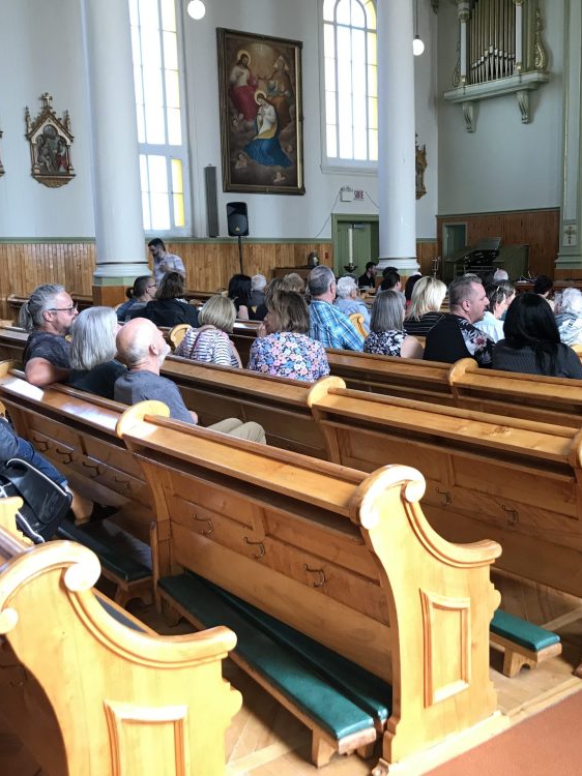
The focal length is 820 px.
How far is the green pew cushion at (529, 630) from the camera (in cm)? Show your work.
Endpoints: (493, 615), (559, 642)
Real size ≈ 21.2 cm
Size in pixels = sqrt((559 - 493)^2 + (642 - 615)^2) = 71 px
Distance from the camera = focal length * real size / size in pixels = 820 * 21.2 / 71 = 244.8 cm
